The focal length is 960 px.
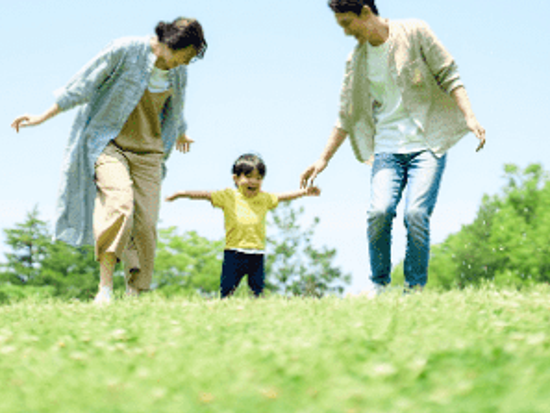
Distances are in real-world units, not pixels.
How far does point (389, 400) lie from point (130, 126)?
781 centimetres

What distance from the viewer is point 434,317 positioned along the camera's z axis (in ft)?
20.7

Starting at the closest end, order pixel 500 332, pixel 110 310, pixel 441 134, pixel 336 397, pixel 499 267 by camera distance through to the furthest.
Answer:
1. pixel 336 397
2. pixel 500 332
3. pixel 110 310
4. pixel 441 134
5. pixel 499 267

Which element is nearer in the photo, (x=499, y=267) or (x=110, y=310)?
(x=110, y=310)

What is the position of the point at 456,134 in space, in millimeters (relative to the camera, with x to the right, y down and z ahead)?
(2005, -797, 10595)

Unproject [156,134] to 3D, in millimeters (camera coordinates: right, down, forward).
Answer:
(-1415, -866, 11585)

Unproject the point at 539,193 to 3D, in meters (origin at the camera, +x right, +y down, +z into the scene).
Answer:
(15.15, -0.74, 54.80)

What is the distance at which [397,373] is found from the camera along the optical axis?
4.46 m

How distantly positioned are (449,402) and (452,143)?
6907 millimetres

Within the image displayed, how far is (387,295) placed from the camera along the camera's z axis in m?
8.50

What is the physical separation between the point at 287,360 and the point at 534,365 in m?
1.18

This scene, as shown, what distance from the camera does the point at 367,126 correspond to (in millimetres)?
11193

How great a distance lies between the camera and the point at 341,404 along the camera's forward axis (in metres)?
3.94

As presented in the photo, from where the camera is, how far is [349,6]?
10.4m

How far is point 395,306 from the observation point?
7255 mm

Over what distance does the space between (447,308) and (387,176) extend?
12.1 feet

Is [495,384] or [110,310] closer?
[495,384]

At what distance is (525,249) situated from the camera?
169 feet

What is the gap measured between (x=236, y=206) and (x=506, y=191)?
4510 centimetres

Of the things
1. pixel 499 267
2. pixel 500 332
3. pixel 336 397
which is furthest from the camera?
pixel 499 267

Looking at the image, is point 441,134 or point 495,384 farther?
point 441,134

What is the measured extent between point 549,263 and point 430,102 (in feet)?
142

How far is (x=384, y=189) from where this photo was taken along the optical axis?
34.3 ft
